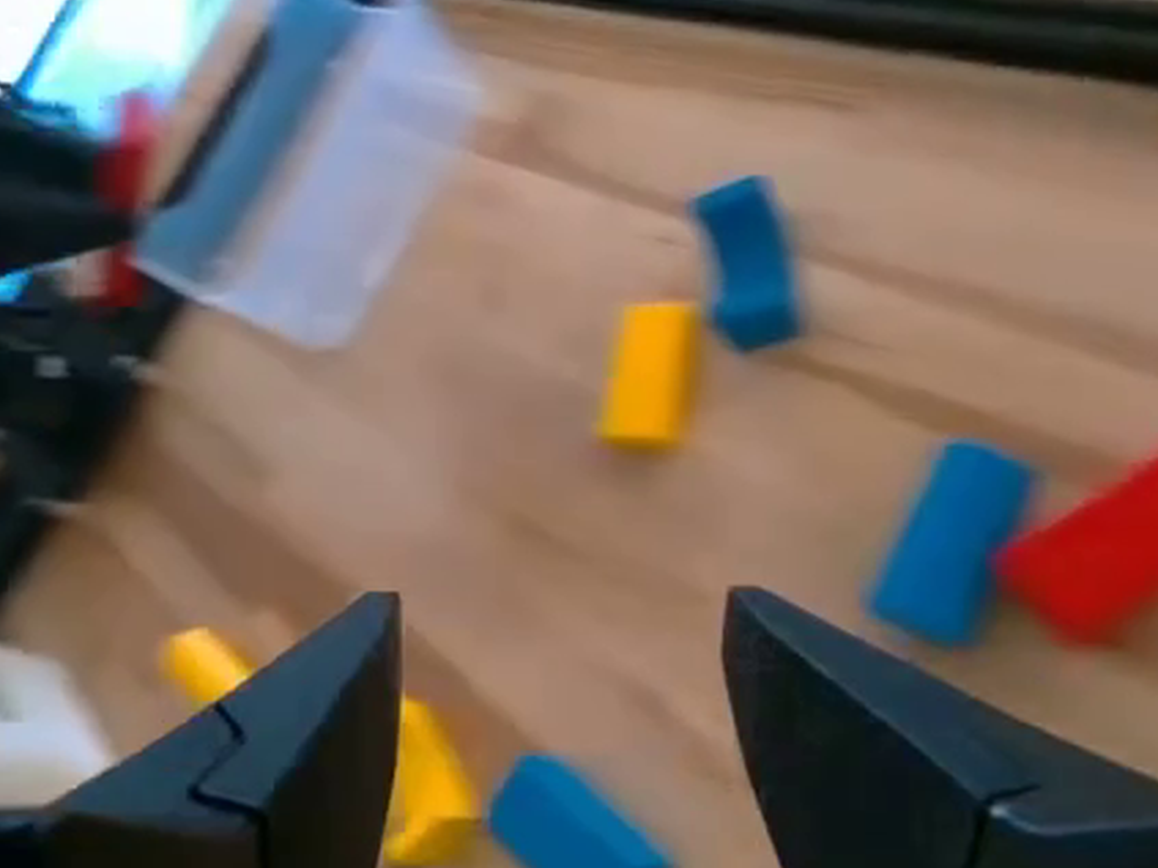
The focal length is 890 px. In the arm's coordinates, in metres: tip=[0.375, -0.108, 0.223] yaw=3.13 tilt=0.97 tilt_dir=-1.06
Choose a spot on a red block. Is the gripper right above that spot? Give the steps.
Red block: pixel (1093, 565)
Spot straight below the gripper: (950, 787)
Error right in the image: about 0.054 m
Error up in the image: about 0.055 m
Image right, in the arm's axes = (cos(yaw), sin(yaw)) = (cos(3.13), sin(3.13)) = (-1.000, 0.012)
Image up, in the arm's axes = (-sin(yaw), cos(yaw)) = (-0.012, -1.000)
Move = error right * image right + error up * image up = 0.054 * (-1.000, 0.012) + 0.055 * (-0.012, -1.000) = (-0.055, -0.054) m
Target = tip + move = (0.375, -0.108) + (-0.055, -0.054) = (0.320, -0.162) m
Distance to move = sqrt((-0.055)^2 + (-0.054)^2) = 0.077 m
Lined up (within 0.02 m)? 0.077 >= 0.02, so no
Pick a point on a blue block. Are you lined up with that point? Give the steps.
Blue block: pixel (589, 855)
Spot straight below the gripper: (950, 787)
Error right in the image: about -0.111 m
Error up in the image: about -0.018 m
Image right, in the arm's axes = (cos(yaw), sin(yaw)) = (cos(3.13), sin(3.13)) = (-1.000, 0.012)
Image up, in the arm's axes = (-sin(yaw), cos(yaw)) = (-0.012, -1.000)
Move = error right * image right + error up * image up = -0.111 * (-1.000, 0.012) + (-0.018) * (-0.012, -1.000) = (0.111, 0.017) m
Target = tip + move = (0.375, -0.108) + (0.111, 0.017) = (0.486, -0.091) m
Distance to move = sqrt(0.111^2 + 0.017^2) = 0.112 m
Lined up (within 0.02 m)? 0.112 >= 0.02, so no
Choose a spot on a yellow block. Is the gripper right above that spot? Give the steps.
Yellow block: pixel (650, 379)
Spot straight below the gripper: (950, 787)
Error right in the image: about -0.079 m
Error up in the image: about 0.164 m
Image right, in the arm's axes = (cos(yaw), sin(yaw)) = (cos(3.13), sin(3.13)) = (-1.000, 0.012)
Image up, in the arm's axes = (-sin(yaw), cos(yaw)) = (-0.012, -1.000)
Move = error right * image right + error up * image up = -0.079 * (-1.000, 0.012) + 0.164 * (-0.012, -1.000) = (0.077, -0.165) m
Target = tip + move = (0.375, -0.108) + (0.077, -0.165) = (0.452, -0.273) m
Distance to move = sqrt(0.077^2 + (-0.165)^2) = 0.182 m
Lined up (within 0.02 m)? 0.182 >= 0.02, so no
